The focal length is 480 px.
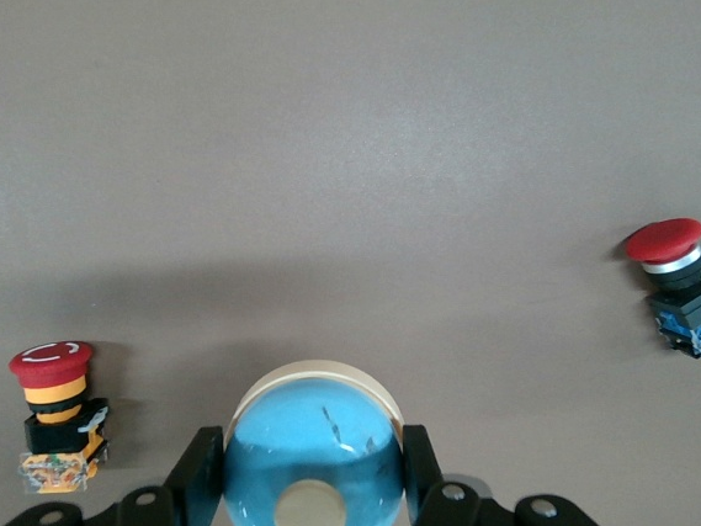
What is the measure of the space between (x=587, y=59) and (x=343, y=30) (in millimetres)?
138

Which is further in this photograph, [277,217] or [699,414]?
[699,414]

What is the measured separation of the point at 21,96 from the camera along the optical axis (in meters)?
0.254

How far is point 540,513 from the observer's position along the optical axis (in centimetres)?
10.1

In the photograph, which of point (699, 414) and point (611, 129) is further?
point (699, 414)

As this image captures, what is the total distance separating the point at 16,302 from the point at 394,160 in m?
0.228

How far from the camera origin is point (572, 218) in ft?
0.912

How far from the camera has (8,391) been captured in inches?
10.53

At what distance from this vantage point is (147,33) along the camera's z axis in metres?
0.255

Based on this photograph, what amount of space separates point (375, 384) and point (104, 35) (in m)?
0.236

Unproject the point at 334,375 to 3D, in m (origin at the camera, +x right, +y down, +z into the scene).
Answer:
(-0.005, 0.035, 0.148)

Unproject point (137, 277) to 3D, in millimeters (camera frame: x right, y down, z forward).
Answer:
(-121, 8, 267)

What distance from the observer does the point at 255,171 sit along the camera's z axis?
26.5 centimetres

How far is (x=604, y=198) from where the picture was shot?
0.278 m

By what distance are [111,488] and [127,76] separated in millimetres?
238

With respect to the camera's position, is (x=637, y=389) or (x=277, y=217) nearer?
(x=277, y=217)

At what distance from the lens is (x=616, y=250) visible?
282mm

